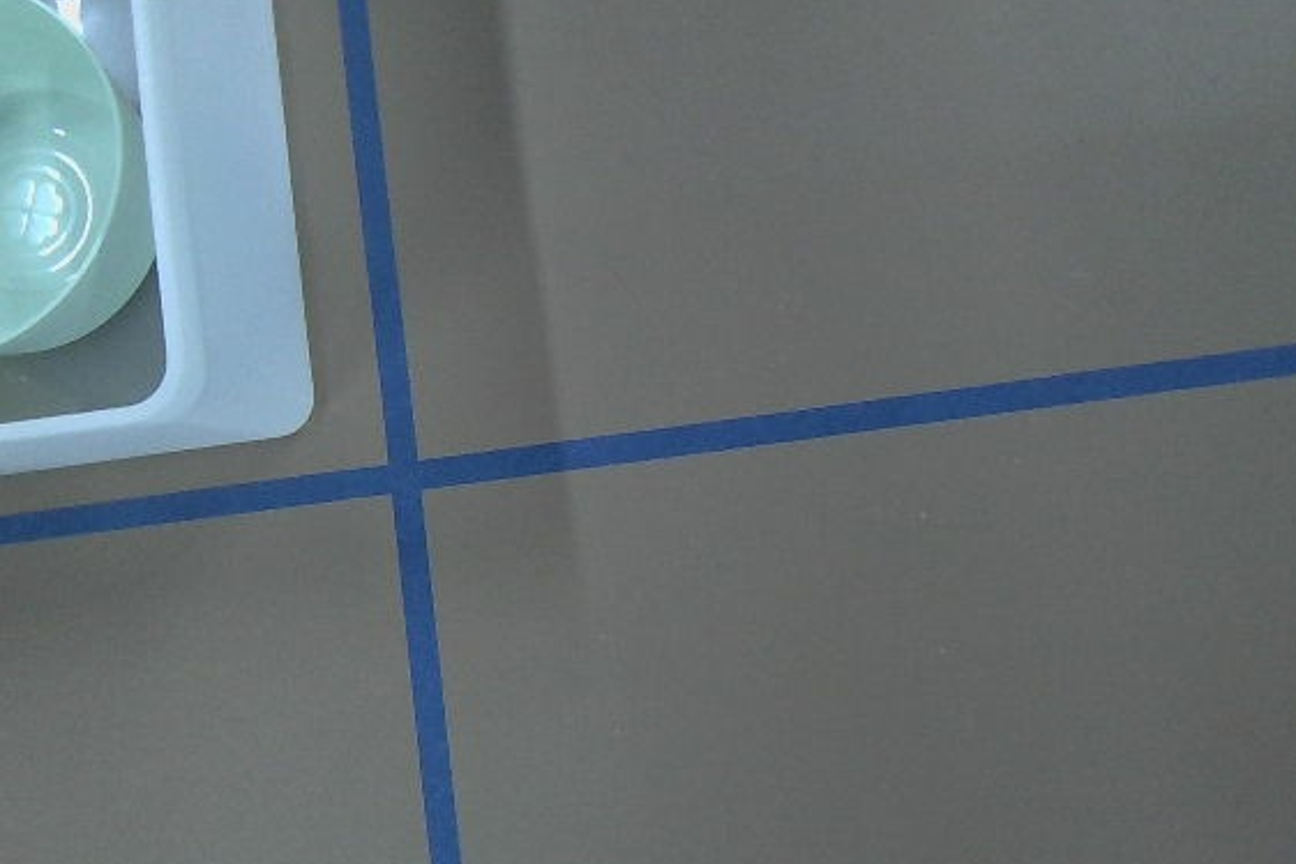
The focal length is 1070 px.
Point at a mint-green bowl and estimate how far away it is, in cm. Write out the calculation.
Pixel: (58, 222)
Edge pixels: (58, 17), (58, 344)
Apparent size = 344 - 17 = 327 px
Real size ≈ 10.3 cm
Depth = focal length * real size / apparent size = 1070 * 10.3 / 327 = 33.7 cm
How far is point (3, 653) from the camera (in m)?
0.359
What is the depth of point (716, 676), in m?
0.350
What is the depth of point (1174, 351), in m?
0.352
